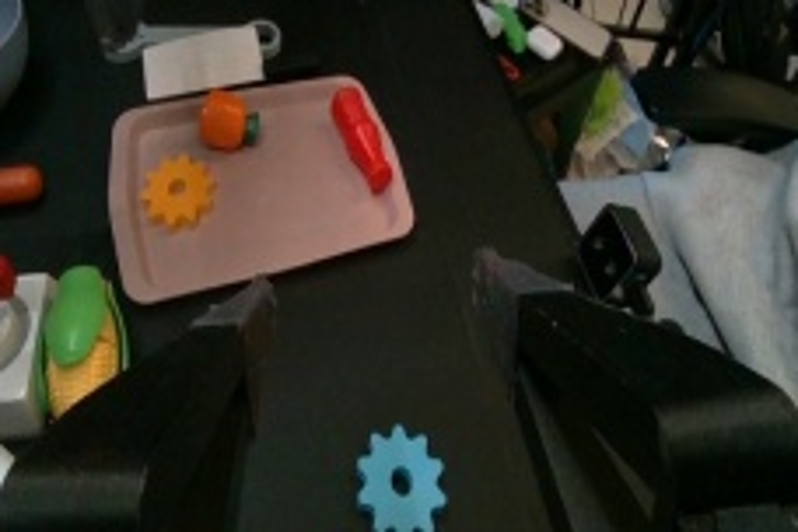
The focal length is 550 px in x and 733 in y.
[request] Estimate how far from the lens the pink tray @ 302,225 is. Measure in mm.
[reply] Close to 434 mm.
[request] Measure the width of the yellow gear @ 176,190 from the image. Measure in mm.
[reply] Something like 53 mm.
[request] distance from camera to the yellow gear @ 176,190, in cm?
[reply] It's about 43.7 cm away.
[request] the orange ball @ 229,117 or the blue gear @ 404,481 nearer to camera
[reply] The blue gear is closer.
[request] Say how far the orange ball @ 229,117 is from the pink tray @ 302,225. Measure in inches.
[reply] Roughly 3.7 in in a straight line.
